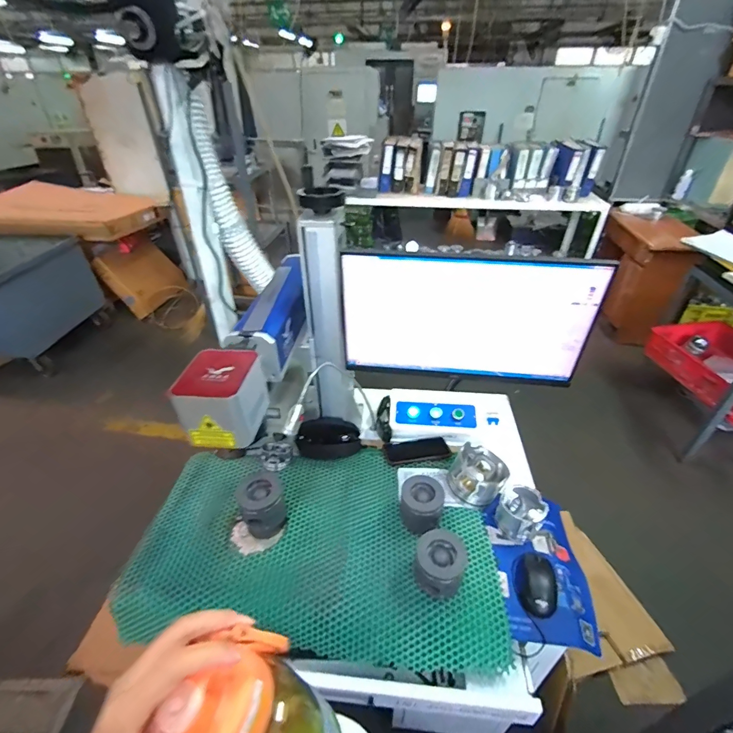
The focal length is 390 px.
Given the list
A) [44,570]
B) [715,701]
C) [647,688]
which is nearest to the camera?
[715,701]

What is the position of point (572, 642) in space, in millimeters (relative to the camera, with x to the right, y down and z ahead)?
(360, 482, 677)

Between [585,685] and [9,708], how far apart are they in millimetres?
1720

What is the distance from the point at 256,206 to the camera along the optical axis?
2.660 metres

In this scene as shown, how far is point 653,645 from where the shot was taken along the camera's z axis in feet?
4.305

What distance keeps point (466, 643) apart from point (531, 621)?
0.412ft

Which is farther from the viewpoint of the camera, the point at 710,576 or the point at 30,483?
the point at 30,483

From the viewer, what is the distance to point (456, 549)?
0.688 m

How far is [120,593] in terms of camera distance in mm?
715

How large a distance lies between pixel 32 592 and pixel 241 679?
209.3 centimetres

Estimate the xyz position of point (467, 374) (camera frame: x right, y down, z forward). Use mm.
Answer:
(230, 18, 882)

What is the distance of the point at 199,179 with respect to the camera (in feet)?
2.851

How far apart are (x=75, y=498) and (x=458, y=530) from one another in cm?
189.0

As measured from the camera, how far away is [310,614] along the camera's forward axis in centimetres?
71.1

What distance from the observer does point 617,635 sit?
139.7cm

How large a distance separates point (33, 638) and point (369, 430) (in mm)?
1685

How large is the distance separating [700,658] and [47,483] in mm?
2576

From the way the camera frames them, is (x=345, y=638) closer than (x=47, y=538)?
Yes

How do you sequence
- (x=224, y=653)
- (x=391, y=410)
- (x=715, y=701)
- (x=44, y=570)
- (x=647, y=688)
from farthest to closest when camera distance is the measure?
(x=44, y=570) → (x=647, y=688) → (x=391, y=410) → (x=715, y=701) → (x=224, y=653)

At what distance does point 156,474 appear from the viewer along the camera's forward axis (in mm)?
1961

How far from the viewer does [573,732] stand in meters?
1.375

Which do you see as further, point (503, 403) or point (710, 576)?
point (710, 576)

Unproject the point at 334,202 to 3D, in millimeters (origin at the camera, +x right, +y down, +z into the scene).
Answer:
(-62, -320, 756)
